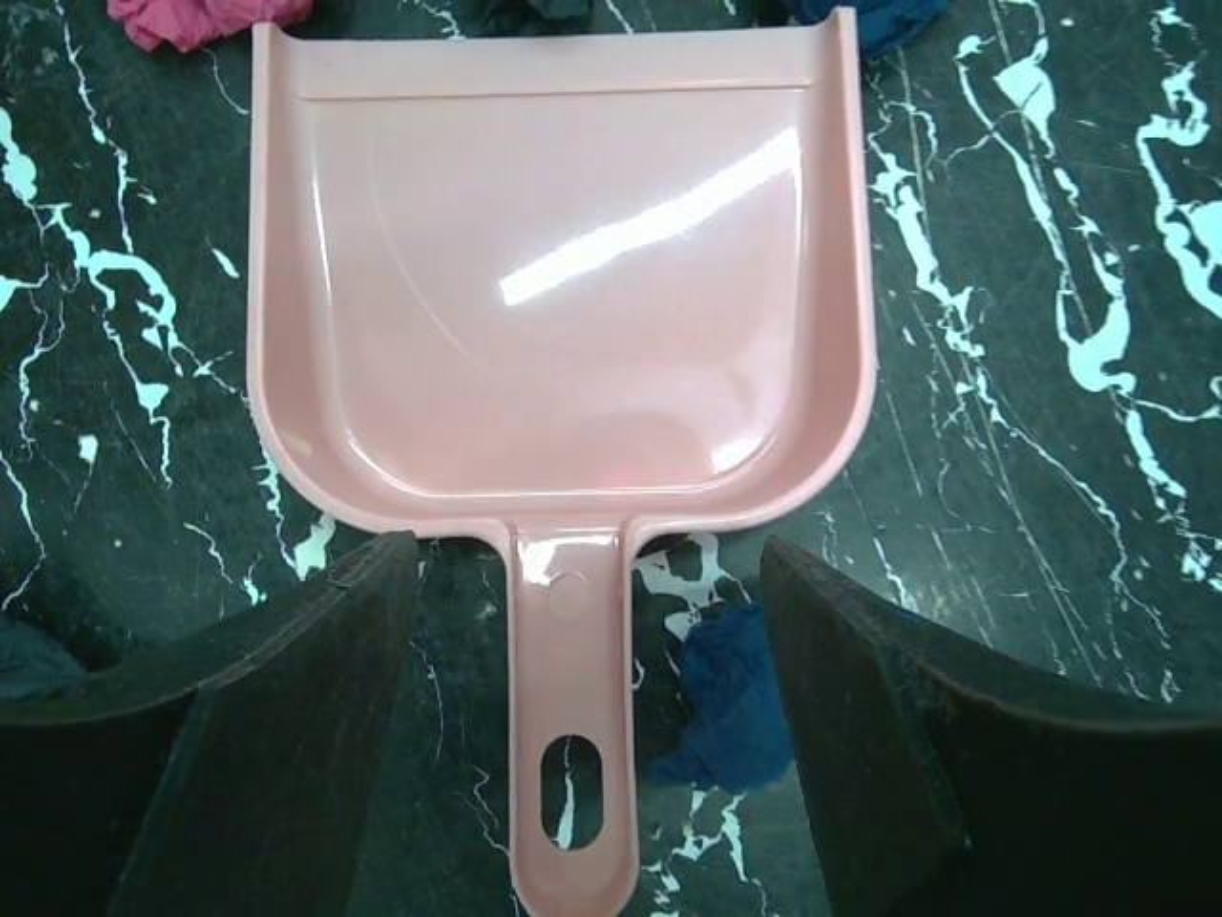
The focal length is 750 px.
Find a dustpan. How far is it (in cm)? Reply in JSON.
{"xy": [562, 306], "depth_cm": 18.8}
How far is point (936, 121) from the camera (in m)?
0.202
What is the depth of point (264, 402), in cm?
16.1
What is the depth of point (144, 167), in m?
0.198
